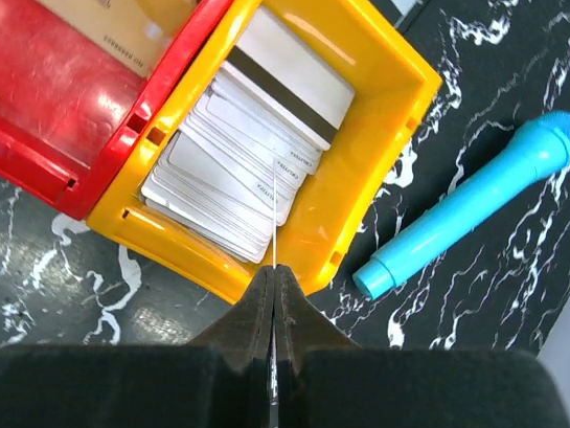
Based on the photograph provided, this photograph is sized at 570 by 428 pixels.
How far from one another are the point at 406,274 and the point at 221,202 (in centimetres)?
15.0

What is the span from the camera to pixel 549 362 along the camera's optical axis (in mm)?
424

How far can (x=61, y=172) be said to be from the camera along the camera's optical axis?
0.200m

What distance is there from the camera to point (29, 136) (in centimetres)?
21.6

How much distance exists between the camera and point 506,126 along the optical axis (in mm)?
369

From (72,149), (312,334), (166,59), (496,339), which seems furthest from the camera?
(496,339)

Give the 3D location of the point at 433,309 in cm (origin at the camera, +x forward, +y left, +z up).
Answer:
(36.1, -13.1, -8.4)

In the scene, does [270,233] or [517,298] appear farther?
[517,298]

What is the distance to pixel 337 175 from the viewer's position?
0.841ft

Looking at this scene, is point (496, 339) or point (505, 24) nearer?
point (505, 24)

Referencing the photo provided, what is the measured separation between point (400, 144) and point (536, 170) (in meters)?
0.170

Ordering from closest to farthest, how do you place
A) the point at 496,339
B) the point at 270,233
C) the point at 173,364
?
the point at 173,364 < the point at 270,233 < the point at 496,339

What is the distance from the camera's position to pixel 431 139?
1.111 feet

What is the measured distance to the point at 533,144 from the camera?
33.5 centimetres

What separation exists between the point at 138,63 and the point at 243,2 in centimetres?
8.4

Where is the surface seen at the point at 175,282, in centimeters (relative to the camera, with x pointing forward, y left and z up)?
(27.1, 7.3, -4.5)

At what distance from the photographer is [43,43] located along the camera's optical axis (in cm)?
22.4

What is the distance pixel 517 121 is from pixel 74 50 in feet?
1.179

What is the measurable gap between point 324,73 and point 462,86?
5.68 inches

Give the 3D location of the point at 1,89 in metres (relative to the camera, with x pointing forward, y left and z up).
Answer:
(0.218, 0.153, 0.067)

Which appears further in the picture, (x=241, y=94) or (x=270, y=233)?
(x=270, y=233)

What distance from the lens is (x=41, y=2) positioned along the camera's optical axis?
219 millimetres

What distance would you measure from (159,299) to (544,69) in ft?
1.278
